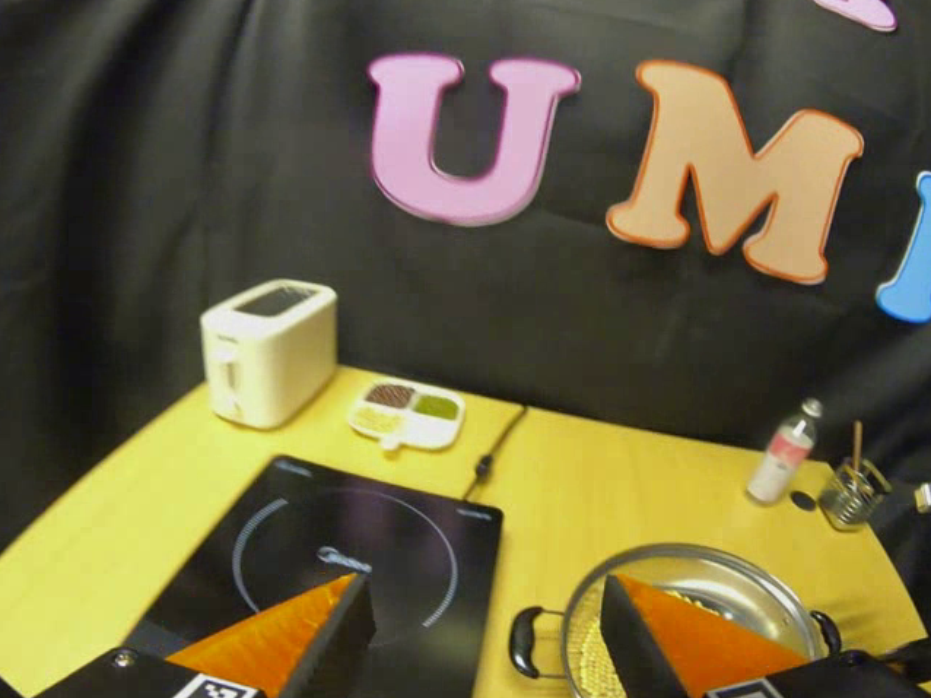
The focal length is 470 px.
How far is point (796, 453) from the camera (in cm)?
54.0
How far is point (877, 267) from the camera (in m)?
0.518
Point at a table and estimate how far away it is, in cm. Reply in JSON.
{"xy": [635, 492], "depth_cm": 59.3}
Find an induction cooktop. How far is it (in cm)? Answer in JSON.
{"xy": [412, 659], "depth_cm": 29.1}
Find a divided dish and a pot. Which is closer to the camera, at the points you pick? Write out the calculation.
Divided dish: at (406, 413), depth: about 66.4 cm
Pot: at (758, 606), depth: about 34.6 cm
Compare the depths: 34.6 < 66.4
Closer: pot
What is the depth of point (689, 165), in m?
0.505
